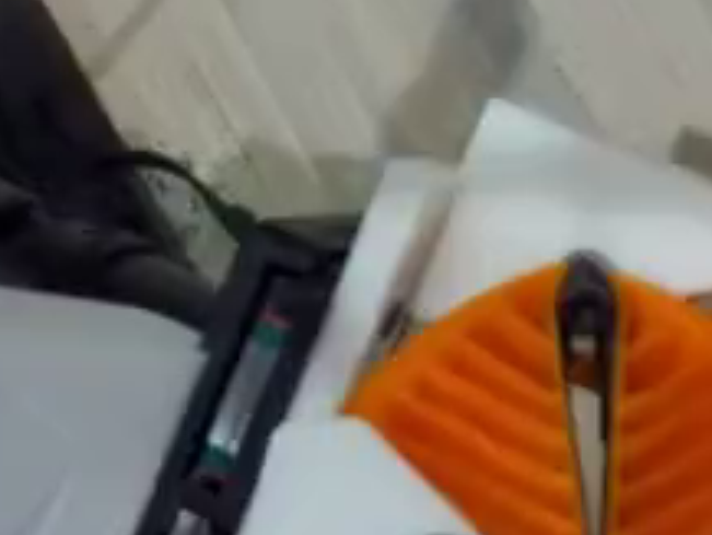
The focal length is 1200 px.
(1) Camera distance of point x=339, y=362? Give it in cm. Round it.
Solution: 20 cm.
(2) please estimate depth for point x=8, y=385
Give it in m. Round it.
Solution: 0.18 m.
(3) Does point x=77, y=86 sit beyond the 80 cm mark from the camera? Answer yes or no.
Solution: No.
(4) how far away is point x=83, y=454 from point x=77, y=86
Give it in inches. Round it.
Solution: 11 in.
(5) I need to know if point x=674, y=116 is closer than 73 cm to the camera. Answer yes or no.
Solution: Yes.
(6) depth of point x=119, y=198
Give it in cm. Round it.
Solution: 43 cm.
